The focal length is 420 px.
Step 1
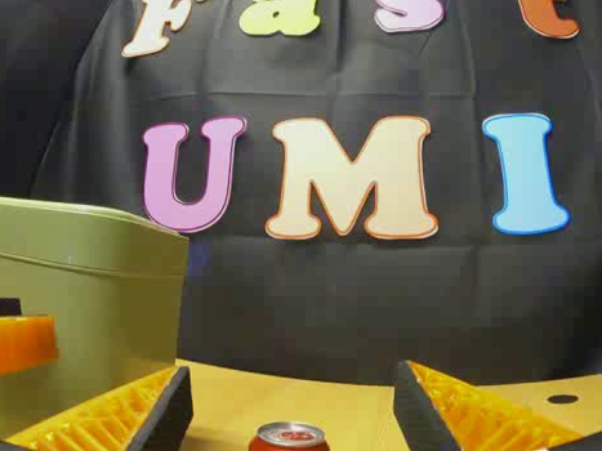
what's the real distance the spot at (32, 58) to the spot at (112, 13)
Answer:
50.0 cm
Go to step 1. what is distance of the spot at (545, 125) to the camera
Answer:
79.5 cm
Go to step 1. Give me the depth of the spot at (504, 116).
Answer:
83.1 cm
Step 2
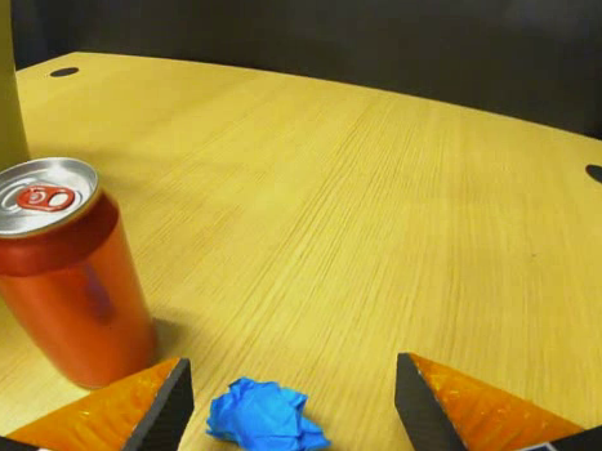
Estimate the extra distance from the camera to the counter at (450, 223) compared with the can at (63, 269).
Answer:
19.4 cm
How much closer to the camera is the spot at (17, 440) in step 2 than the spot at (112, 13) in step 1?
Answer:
121.7 cm
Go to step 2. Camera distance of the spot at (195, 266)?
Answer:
27.3 cm
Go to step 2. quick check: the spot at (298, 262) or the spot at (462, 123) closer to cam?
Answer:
The spot at (298, 262)
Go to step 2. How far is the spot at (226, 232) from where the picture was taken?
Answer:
30.6 cm
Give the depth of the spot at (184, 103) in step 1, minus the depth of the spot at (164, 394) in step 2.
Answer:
96.9 cm
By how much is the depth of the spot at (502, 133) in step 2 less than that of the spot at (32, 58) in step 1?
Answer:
45.3 cm
